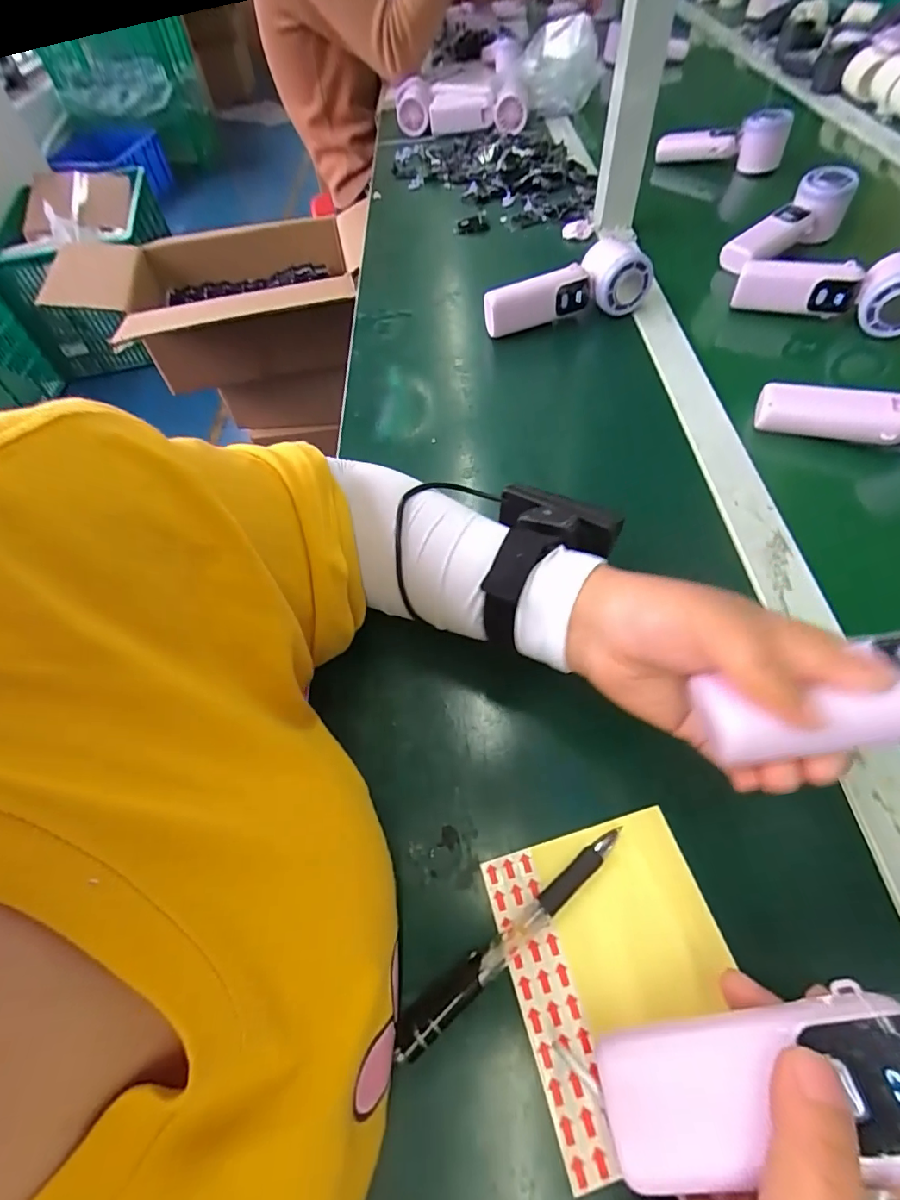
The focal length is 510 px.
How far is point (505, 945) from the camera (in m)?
0.238
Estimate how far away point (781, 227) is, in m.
0.546
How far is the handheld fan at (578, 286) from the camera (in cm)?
52.0
